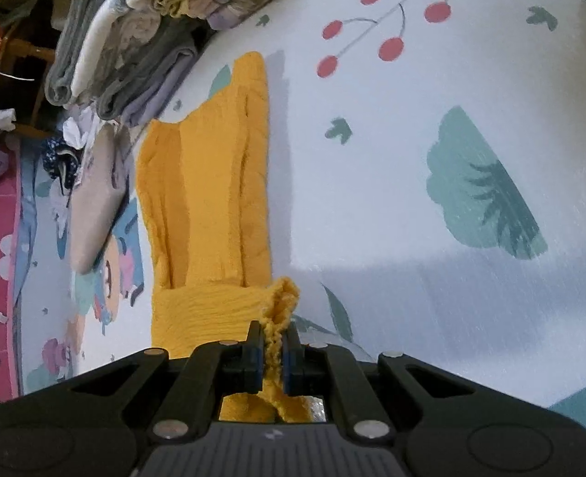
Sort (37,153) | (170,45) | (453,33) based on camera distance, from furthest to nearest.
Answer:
(37,153), (170,45), (453,33)

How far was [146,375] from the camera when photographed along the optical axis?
2.67 inches

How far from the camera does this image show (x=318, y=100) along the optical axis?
11.23 inches

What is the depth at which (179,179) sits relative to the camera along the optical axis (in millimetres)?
378

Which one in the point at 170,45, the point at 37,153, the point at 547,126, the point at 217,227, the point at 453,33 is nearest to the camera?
the point at 547,126

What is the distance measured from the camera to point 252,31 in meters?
0.380

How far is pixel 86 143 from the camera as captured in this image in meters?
1.005

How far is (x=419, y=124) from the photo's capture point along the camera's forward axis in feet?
0.709

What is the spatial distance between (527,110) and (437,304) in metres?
0.135

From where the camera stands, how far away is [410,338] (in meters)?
0.198

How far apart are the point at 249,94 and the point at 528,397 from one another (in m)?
0.346

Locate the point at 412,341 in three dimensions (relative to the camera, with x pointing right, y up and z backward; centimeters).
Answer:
(7.5, -6.3, -19.7)

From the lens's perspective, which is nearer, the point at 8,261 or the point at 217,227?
the point at 217,227

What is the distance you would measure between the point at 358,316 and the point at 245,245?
0.378 ft

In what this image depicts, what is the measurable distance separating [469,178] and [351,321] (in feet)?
0.406

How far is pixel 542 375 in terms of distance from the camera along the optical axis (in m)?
0.137

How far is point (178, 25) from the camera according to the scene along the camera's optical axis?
0.424m

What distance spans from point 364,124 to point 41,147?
4.435 ft

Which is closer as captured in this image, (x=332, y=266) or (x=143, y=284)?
(x=332, y=266)

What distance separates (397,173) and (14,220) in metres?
1.326

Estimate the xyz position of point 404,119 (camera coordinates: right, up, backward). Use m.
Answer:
(0.081, 0.085, -0.225)

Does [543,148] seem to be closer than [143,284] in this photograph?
Yes

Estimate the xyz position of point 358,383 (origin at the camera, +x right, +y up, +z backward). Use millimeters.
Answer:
(15, -33, -72)
